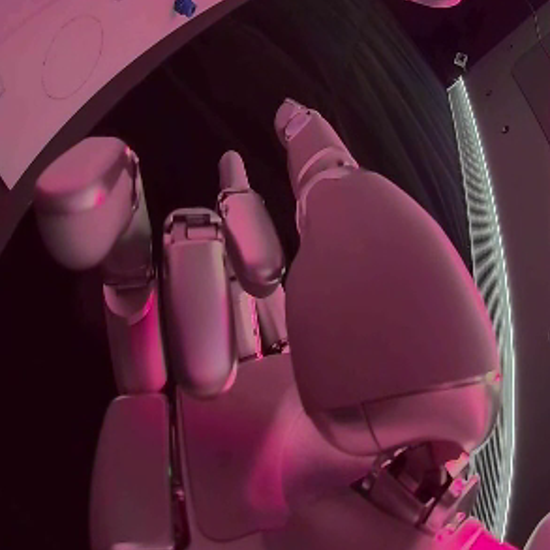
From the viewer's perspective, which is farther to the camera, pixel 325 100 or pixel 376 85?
pixel 376 85

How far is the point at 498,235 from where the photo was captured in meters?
1.38

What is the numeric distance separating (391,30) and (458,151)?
114.7 cm

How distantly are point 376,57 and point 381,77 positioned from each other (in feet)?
0.47

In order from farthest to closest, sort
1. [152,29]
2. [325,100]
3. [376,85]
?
[376,85] > [325,100] > [152,29]

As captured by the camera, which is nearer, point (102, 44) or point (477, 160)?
point (102, 44)

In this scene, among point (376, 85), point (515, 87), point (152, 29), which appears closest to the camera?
point (152, 29)

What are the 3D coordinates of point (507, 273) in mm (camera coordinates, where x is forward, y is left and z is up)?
(1258, -1547, -84)

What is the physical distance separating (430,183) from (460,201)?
25.79 inches

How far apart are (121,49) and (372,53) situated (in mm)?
1490

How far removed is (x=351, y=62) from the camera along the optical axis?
3.256ft

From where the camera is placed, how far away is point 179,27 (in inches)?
10.60

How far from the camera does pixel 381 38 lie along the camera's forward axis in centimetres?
133.3

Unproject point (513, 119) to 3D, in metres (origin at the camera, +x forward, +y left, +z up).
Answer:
(1.375, -2.089, 0.975)

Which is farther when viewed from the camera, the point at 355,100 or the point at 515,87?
the point at 515,87

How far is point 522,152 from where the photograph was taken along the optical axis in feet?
4.17

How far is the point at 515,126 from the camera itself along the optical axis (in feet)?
4.43

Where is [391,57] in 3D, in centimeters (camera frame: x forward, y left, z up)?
(134.2, -80.6, 119.3)

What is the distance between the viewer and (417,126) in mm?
1335

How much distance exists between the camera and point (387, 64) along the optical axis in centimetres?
125.8

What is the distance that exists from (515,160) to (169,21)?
2359 mm

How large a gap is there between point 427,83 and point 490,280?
1502 mm

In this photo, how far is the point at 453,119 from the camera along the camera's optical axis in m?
2.02
